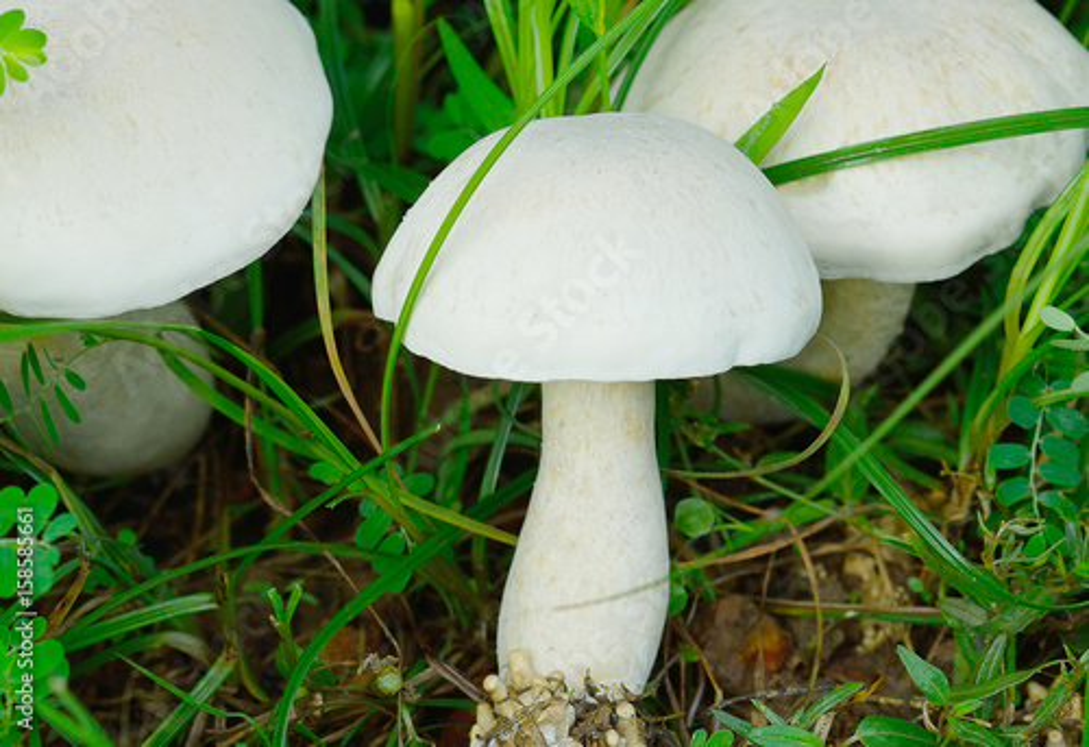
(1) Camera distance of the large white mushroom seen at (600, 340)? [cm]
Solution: 23.4cm
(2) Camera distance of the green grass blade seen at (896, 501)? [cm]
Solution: 27.5cm
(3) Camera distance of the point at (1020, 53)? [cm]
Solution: 28.9cm
